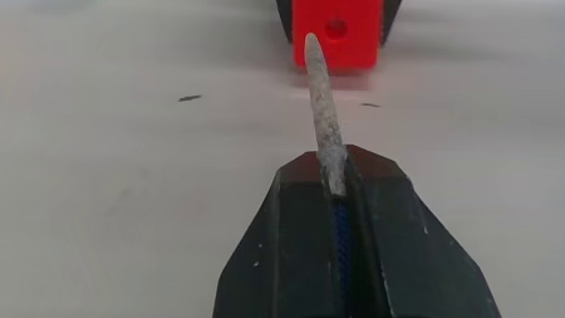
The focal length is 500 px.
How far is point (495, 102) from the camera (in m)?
0.17
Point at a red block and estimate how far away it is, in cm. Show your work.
Position in the image: (338, 15)
Endpoints: (291, 18), (382, 18)
Apparent size = 382 - 291 = 91 px
Actual size ≈ 3.0 cm
Depth = focal length × actual size / apparent size = 500 × 3.0 / 91 = 16.5 cm
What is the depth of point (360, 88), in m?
0.18
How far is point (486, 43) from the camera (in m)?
0.20
